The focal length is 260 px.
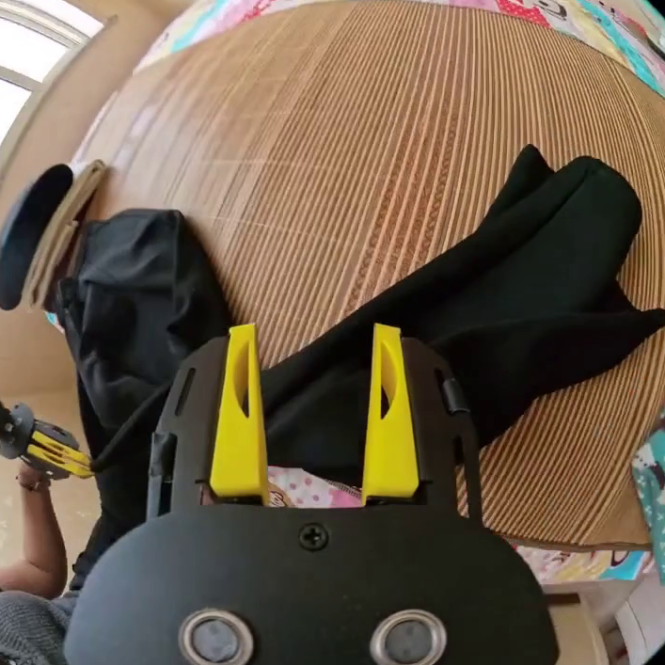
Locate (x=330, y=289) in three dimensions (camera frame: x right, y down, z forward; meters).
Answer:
(-0.002, -0.045, 0.273)

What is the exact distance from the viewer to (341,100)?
296 millimetres

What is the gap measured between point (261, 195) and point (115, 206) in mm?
424

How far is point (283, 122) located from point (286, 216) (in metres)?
0.17

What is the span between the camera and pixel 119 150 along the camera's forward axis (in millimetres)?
471

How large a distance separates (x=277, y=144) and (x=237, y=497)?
404mm

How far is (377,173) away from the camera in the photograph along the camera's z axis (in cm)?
27.1

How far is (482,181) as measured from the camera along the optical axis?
24.0 cm

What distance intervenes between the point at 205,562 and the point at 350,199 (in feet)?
1.03

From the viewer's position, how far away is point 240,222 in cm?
31.4

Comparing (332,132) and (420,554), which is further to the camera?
(332,132)

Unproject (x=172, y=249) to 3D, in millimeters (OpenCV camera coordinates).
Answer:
(-195, -103, 278)

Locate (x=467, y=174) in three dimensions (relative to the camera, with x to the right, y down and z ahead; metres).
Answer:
(0.155, -0.174, 0.245)

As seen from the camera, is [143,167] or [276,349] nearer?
[276,349]

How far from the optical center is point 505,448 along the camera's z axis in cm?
20.8

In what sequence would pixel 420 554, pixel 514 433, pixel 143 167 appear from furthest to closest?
1. pixel 143 167
2. pixel 514 433
3. pixel 420 554

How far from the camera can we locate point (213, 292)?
0.27 meters

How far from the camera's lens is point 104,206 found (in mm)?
447

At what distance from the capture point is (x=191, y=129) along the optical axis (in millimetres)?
377

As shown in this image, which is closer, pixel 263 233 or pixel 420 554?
pixel 420 554

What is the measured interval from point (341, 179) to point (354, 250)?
0.316ft

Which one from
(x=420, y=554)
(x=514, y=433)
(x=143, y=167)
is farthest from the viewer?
(x=143, y=167)

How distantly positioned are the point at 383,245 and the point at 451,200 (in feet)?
0.30
